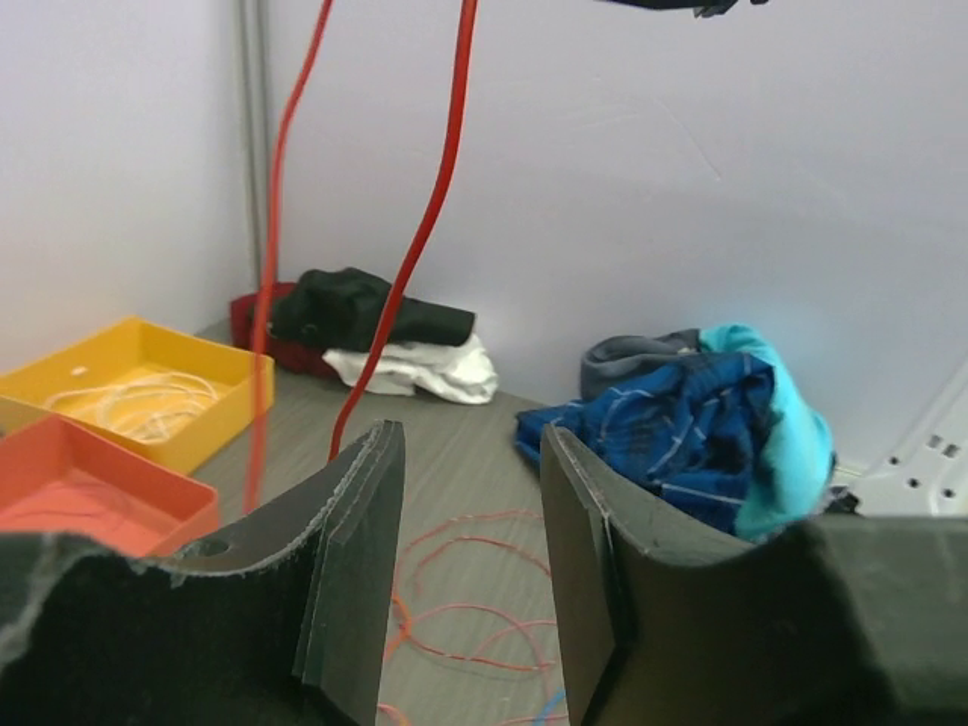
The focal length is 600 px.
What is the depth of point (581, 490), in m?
0.10
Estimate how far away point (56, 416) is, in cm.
53.2
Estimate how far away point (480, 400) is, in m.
0.75
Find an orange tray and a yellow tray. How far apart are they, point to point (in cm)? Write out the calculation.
Orange tray: pixel (68, 480), depth: about 54.8 cm
Yellow tray: pixel (136, 348), depth: about 71.5 cm
Offset in the image plane: about 13.2 cm
Depth offset = 71.5 - 54.8 = 16.7 cm
Total distance = sqrt(offset in the image plane^2 + depth offset^2) = sqrt(13.2^2 + 16.7^2) = 21.3 cm
